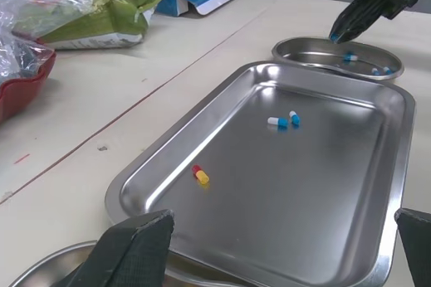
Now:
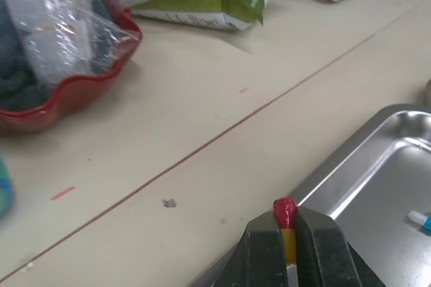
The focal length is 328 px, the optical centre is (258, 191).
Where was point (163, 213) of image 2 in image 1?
[99, 154]
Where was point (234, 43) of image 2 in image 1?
[131, 54]
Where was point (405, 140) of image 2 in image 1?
[262, 84]
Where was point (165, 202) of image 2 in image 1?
[99, 149]
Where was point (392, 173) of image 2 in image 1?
[255, 104]
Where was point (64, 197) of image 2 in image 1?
[24, 160]
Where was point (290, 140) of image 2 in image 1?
[182, 100]
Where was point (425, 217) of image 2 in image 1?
[277, 118]
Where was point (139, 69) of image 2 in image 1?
[59, 82]
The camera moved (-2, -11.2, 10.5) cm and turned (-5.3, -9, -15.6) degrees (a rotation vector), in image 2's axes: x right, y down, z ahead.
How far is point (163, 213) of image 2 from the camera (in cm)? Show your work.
Same point in image 1: (99, 154)
Lens distortion: small
Corrected for the turn = (99, 154) rotated by (5.3, 9, 15.6) degrees = (174, 93)
Parallax in y = 93 - 213 = -120 px
Pixels from centre = 93 - 191 = -98 px
Depth = (focal length * move down - pixels from centre * move ahead) / parallax = (328 * (-11.2) - (-98) * 10.5) / (-120) = (-3673.6 - (-1029)) / (-120) = -2644.6 / (-120) = 22.0 cm
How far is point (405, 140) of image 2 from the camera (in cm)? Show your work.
Same point in image 1: (262, 84)
Lens distortion: small
Corrected for the turn = (262, 84) rotated by (5.3, 9, 15.6) degrees = (349, 59)
Parallax in y = 59 - 140 = -81 px
Pixels from centre = 59 - 191 = -132 px
Depth = (focal length * move down - pixels from centre * move ahead) / parallax = (328 * (-11.2) - (-132) * 10.5) / (-81) = (-3673.6 - (-1386)) / (-81) = -2287.6 / (-81) = 28.2 cm
